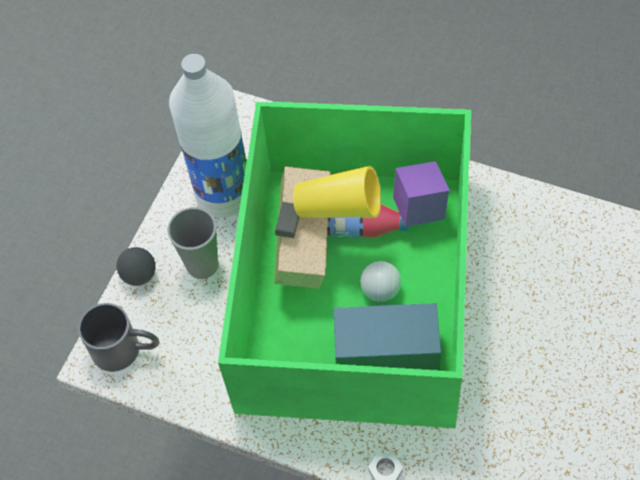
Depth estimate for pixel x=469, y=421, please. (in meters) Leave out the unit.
1.56
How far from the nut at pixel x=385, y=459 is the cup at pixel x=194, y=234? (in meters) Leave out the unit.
0.42
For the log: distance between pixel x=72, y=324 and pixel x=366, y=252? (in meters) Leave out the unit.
0.87
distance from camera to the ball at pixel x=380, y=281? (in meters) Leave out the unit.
1.61
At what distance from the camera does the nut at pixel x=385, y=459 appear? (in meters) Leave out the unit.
1.53
